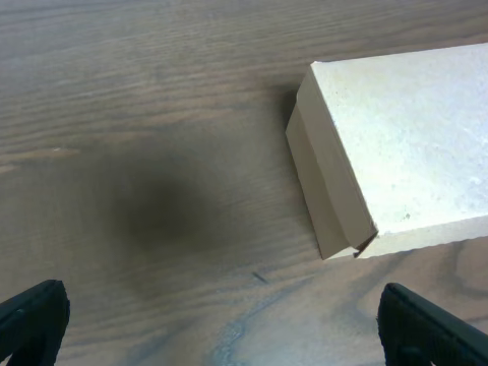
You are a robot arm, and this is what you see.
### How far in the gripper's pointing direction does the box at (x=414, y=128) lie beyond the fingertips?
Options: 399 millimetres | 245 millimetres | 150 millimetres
150 millimetres

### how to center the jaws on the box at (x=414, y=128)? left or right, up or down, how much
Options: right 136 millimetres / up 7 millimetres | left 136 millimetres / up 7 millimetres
right 136 millimetres / up 7 millimetres

